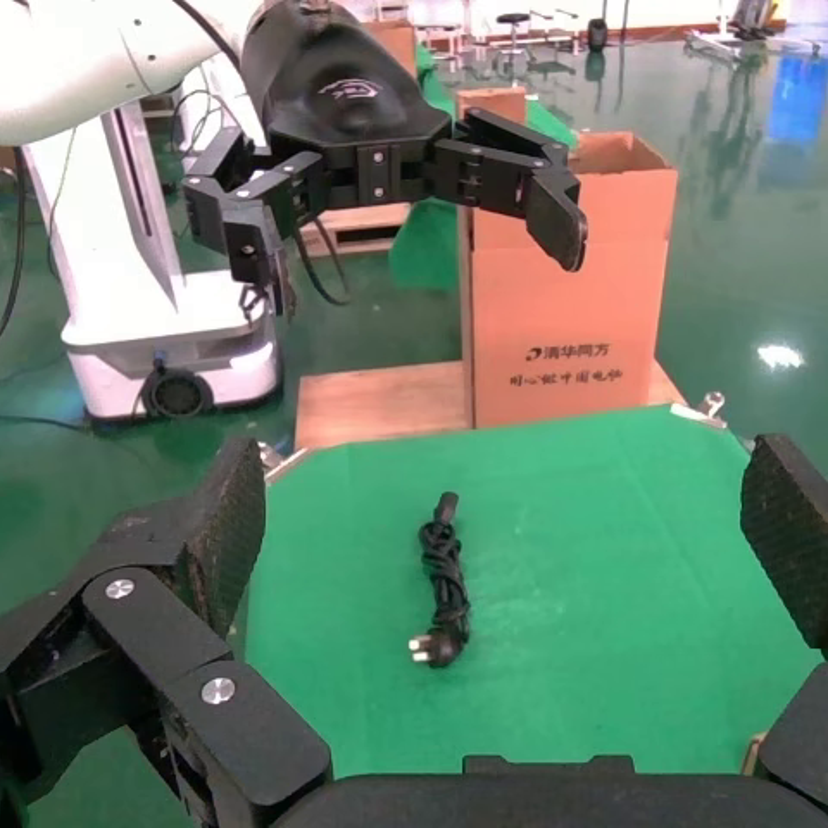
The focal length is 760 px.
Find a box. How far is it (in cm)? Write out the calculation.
Pixel: (559, 326)
Edge pixels: (469, 281), (664, 278)
Size in pixels = sqrt((664 - 469)**2 + (281 - 278)**2) = 195 px
Physical size ~ 22.0 cm
Distance from the camera = focal length * physical size / size in pixels = 760 * 22.0 / 195 = 85.7 cm
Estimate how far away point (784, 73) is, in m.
2.893
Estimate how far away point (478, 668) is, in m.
0.508
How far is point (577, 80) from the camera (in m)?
2.883
